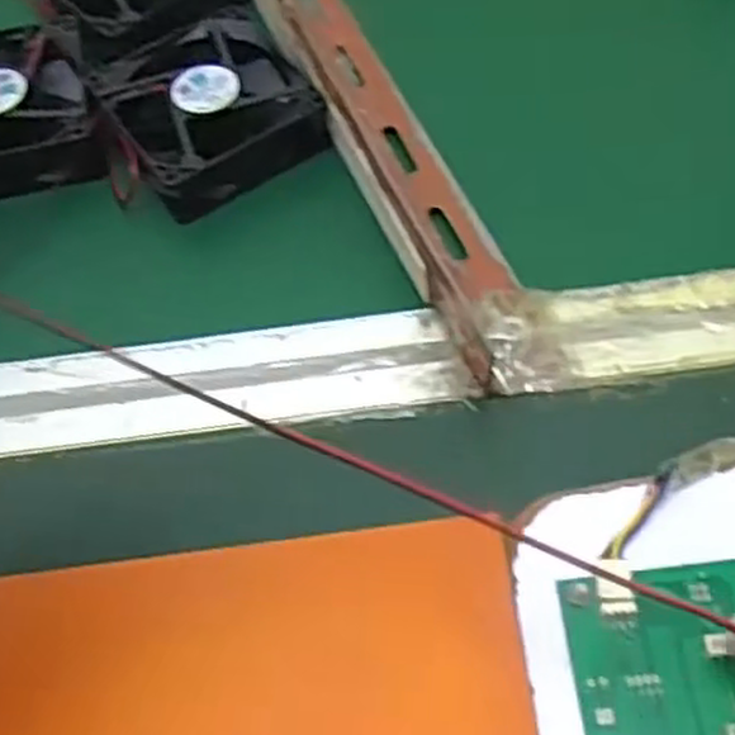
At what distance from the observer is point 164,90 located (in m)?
0.435

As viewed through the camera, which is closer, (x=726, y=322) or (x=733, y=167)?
(x=726, y=322)

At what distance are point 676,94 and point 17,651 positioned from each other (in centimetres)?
46.2

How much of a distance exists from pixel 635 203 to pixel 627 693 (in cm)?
35.9

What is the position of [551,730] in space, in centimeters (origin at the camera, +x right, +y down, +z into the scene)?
(5.6, 10.9, 28.3)

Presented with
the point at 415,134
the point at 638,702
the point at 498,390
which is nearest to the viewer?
the point at 638,702

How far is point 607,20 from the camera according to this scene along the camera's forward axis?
563 millimetres

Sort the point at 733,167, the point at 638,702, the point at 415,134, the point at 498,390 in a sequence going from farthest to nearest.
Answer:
1. the point at 733,167
2. the point at 415,134
3. the point at 498,390
4. the point at 638,702

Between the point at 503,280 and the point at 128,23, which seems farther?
the point at 128,23

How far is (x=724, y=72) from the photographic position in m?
0.547

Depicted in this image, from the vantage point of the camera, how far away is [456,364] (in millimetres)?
368

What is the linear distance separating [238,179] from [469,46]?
0.734ft

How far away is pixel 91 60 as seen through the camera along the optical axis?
445mm

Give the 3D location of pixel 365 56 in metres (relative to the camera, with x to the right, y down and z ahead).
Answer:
(-0.001, -0.147, 0.464)

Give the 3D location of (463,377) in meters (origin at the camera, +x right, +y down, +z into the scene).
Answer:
(0.037, 0.004, 0.365)

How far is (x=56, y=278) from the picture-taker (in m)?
0.462

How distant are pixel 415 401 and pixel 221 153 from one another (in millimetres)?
136

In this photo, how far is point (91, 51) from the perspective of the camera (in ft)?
1.463

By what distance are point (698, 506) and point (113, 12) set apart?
0.340 m

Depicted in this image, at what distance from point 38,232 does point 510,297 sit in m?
0.224

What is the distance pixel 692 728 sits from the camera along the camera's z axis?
0.912ft

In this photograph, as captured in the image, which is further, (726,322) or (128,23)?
(128,23)

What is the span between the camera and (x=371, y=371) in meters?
0.373
